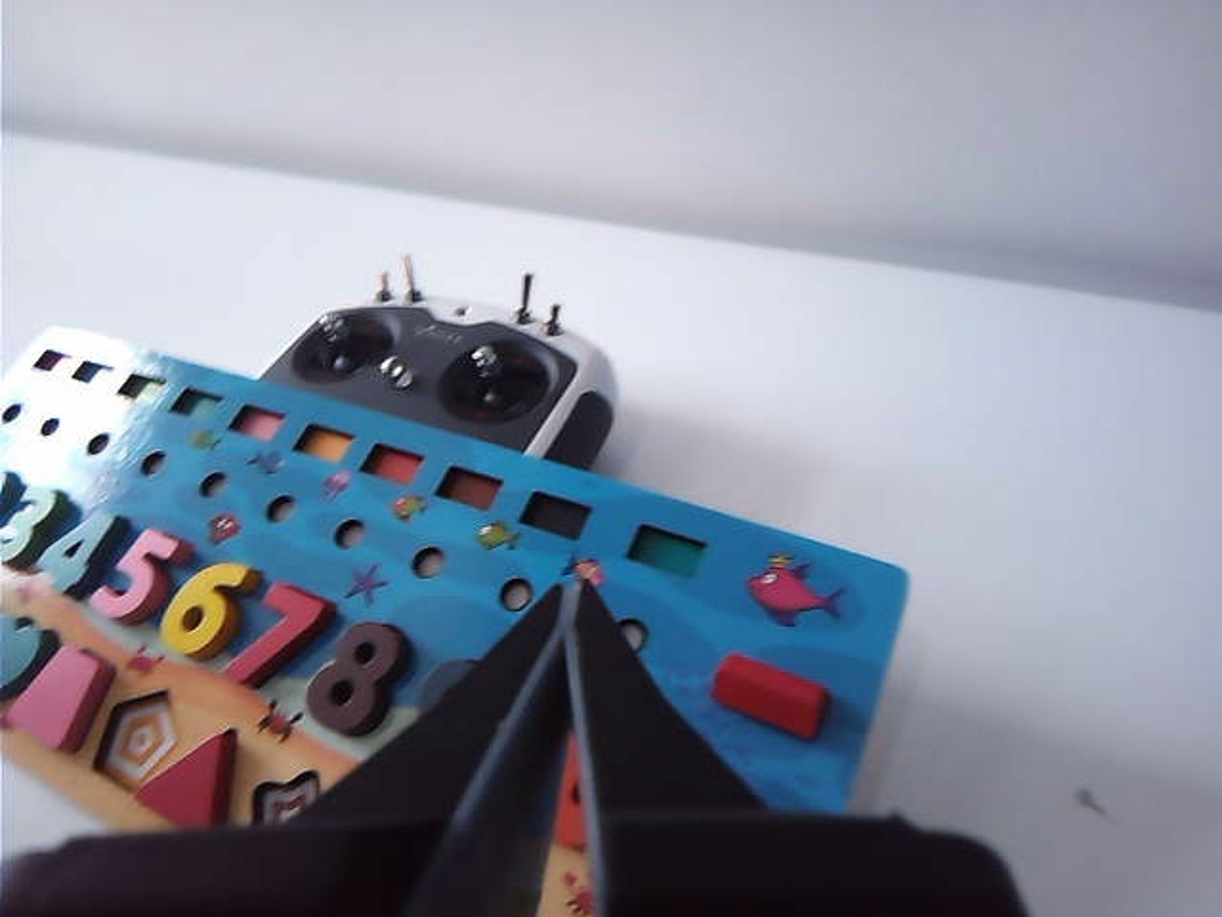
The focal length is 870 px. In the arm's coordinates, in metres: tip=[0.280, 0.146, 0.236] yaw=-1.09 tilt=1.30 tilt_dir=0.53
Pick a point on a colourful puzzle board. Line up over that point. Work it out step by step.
Colourful puzzle board: at (422, 530)
Going straight down, the gripper lands: below the image
Gap right in the image ≈ -0.080 m
Gap up in the image ≈ 0.142 m
Image right, in the arm's axes = (cos(yaw), sin(yaw)) = (cos(-1.09), sin(-1.09)) = (0.462, -0.887)
Image up, in the arm's axes = (-sin(yaw), cos(yaw)) = (0.887, 0.462)
Move = gap right * image right + gap up * image up = -0.080 * (0.462, -0.887) + 0.142 * (0.887, 0.462) = (0.089, 0.137) m
Target = tip + move = (0.280, 0.146) + (0.089, 0.137) = (0.369, 0.283) m
Length of the move = sqrt(0.089^2 + 0.137^2) = 0.163 m
Lined up before moving (within 0.02 m)? 0.163 >= 0.02, so no
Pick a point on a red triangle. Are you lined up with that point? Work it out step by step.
Red triangle: at (188, 791)
Going straight down, the gripper lands: below the image
Gap right in the image ≈ -0.152 m
Gap up in the image ≈ 0.060 m
Image right, in the arm's axes = (cos(yaw), sin(yaw)) = (cos(-1.09), sin(-1.09)) = (0.462, -0.887)
Image up, in the arm's axes = (-sin(yaw), cos(yaw)) = (0.887, 0.462)
Move = gap right * image right + gap up * image up = -0.152 * (0.462, -0.887) + 0.060 * (0.887, 0.462) = (-0.017, 0.163) m
Target = tip + move = (0.280, 0.146) + (-0.017, 0.163) = (0.263, 0.309) m
Length of the move = sqrt((-0.017)^2 + 0.163^2) = 0.164 m
Lined up (within 0.02 m)? 0.164 >= 0.02, so no
